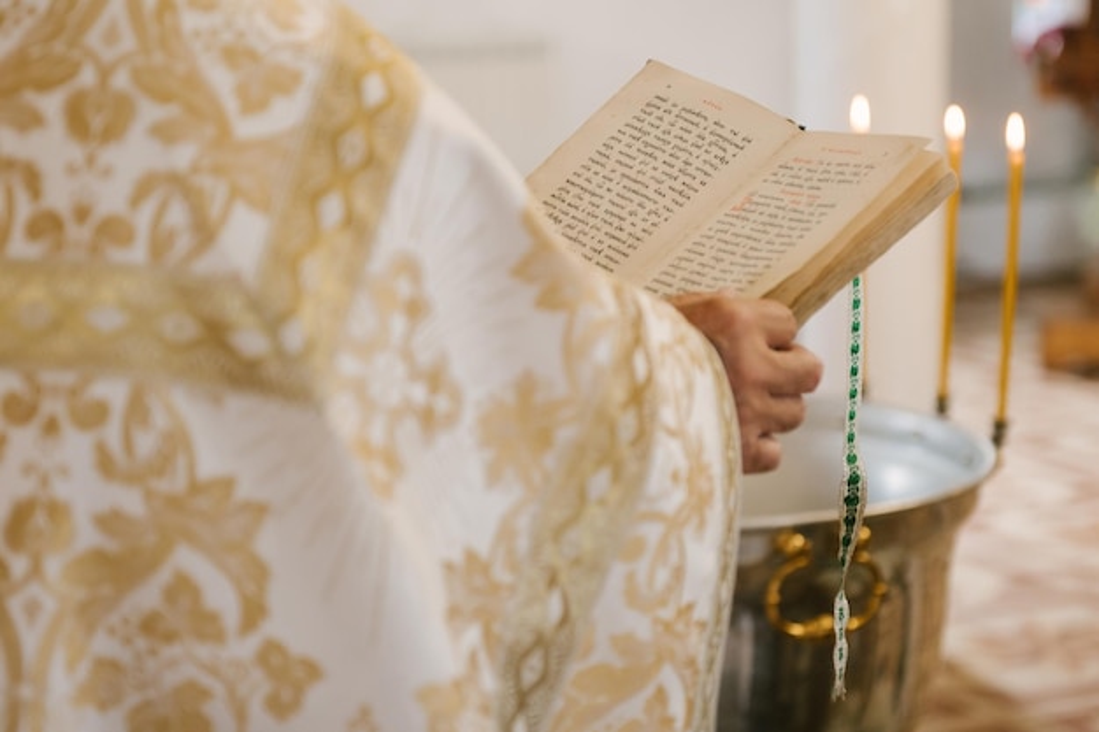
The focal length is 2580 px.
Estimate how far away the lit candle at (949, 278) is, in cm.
217.0
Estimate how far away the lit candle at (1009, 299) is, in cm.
215.3
